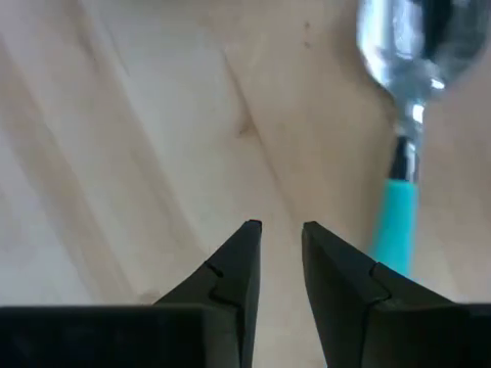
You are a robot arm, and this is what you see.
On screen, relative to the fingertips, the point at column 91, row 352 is lower.
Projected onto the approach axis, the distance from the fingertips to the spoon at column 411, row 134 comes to 1.9 centimetres.
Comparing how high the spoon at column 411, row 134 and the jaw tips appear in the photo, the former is higher.
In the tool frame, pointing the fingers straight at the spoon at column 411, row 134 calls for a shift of 4.4 centimetres right and 3.1 centimetres up.
